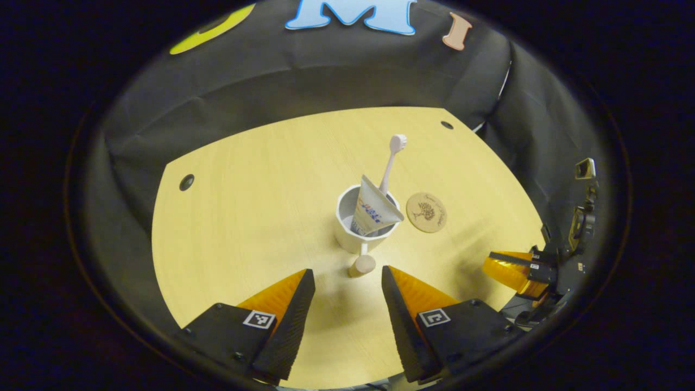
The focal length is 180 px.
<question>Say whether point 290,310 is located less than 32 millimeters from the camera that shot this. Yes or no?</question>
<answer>No.</answer>
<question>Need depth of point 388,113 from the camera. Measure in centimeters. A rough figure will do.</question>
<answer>It's 58 centimeters away.</answer>
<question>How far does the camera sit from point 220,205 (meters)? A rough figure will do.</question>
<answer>It's 0.32 meters away.</answer>
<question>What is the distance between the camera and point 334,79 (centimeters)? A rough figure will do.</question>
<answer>44 centimeters or so.</answer>
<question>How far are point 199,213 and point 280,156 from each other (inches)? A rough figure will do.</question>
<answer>About 11 inches.</answer>
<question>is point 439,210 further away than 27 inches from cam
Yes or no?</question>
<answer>No.</answer>
